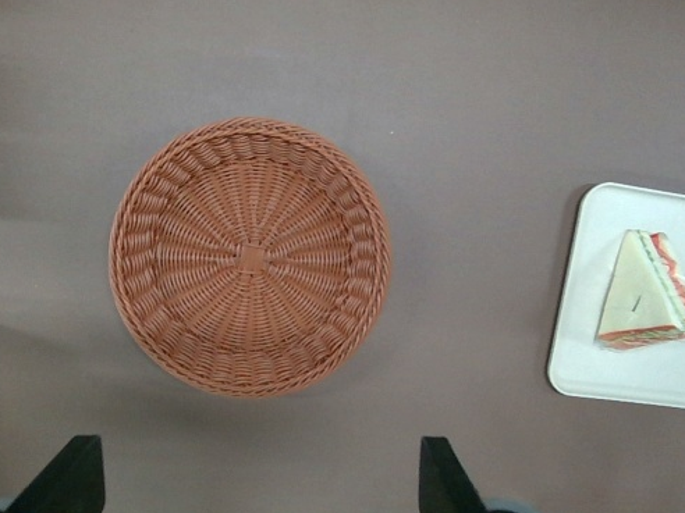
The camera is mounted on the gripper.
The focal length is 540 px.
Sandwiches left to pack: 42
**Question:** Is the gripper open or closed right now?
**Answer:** It's open.

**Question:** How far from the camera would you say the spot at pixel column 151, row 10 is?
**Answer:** 569 mm, roughly.

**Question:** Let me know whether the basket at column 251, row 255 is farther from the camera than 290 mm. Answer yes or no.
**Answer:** yes

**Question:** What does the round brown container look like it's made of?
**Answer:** It seems to be made of woven wicker or a wicker-like material.

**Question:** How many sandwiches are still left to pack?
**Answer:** There are 42 sandwiches left to pack.

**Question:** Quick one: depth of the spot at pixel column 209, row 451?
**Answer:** 621 mm, roughly.

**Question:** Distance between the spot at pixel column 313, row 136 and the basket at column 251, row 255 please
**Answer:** I get 146 mm.

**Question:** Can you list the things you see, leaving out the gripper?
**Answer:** A basket, a sandwich and a white tray.

